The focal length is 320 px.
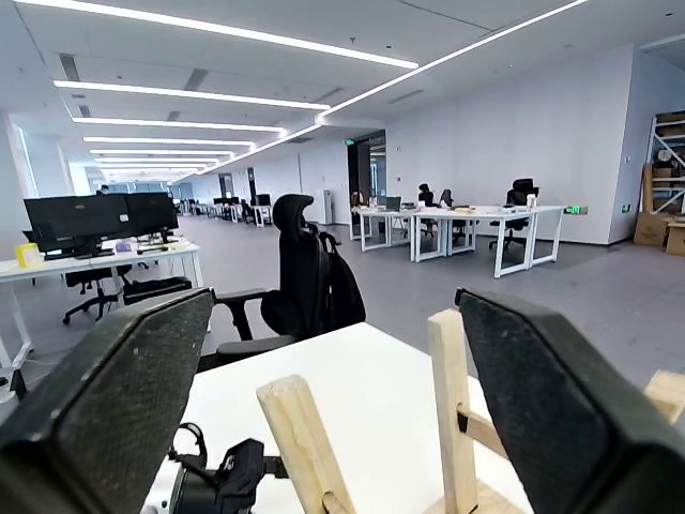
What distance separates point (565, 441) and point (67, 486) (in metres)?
0.080

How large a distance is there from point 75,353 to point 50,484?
0.022 meters

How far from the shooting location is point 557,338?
61 millimetres

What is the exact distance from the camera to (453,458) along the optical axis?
1.038 ft

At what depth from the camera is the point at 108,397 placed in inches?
2.26

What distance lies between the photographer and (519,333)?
68mm

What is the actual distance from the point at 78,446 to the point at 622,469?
8.1 centimetres

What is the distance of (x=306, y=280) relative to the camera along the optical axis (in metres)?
1.081

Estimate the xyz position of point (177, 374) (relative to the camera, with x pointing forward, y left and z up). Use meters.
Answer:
(0.079, 0.039, -0.023)

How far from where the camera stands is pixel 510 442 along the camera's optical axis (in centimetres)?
7.3

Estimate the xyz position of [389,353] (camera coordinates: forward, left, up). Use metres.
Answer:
(0.727, -0.113, -0.171)

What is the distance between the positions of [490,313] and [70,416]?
0.280 feet

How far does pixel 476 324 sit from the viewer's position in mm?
88

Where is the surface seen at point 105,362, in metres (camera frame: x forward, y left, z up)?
(0.058, 0.042, -0.015)

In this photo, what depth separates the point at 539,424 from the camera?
62 mm

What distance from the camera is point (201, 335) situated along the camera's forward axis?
93 mm

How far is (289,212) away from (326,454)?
0.942 meters
